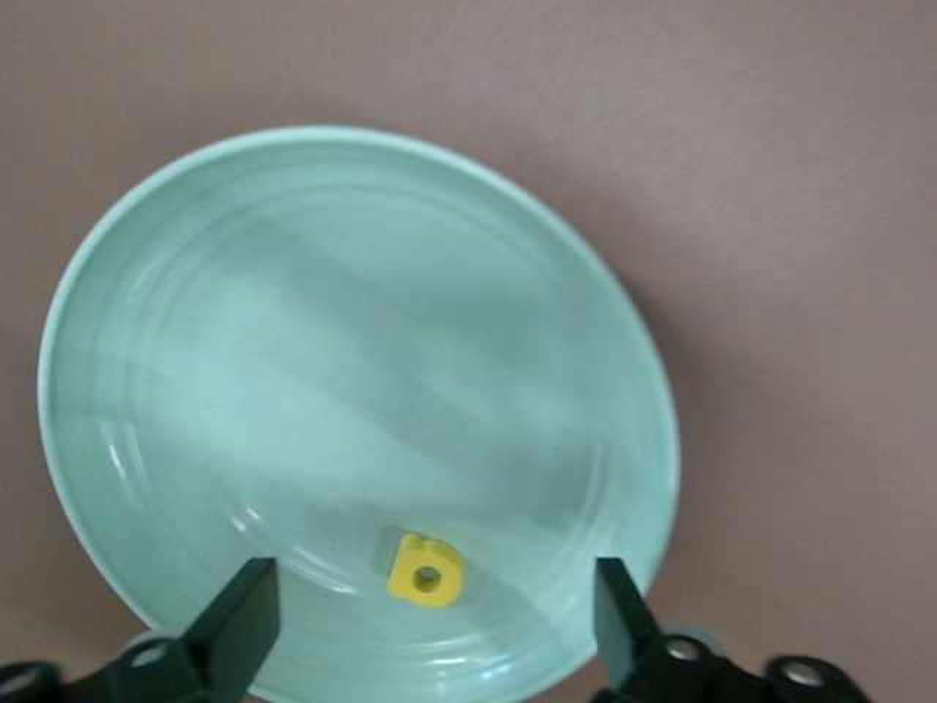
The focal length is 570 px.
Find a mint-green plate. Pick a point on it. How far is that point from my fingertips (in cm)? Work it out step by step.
Where the fingertips would meet: pixel (437, 572), depth ≈ 16.4 cm
Mint-green plate: pixel (327, 343), depth ≈ 18.4 cm
Forward = object depth − fingertip depth = 18.4 − 16.4 = 2.0 cm
Right of the fingertips ≈ -3.7 cm
Down from the fingertips ≈ -6.7 cm
Straight-line distance = √(forward² + right² + down²) = √(2.0² + (-3.7)² + (-6.7)²) = 7.9 cm
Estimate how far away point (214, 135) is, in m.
0.17
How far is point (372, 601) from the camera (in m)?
0.21
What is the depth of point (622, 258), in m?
0.17
